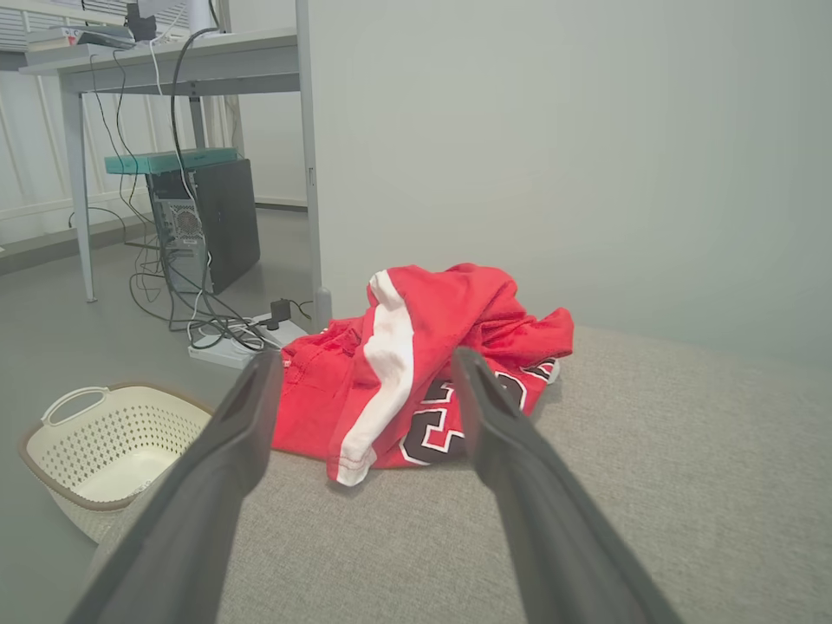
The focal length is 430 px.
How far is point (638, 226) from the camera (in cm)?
65.4
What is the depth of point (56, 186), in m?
2.025
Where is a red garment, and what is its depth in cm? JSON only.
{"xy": [368, 410], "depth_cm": 28.0}
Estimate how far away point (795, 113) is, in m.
0.524
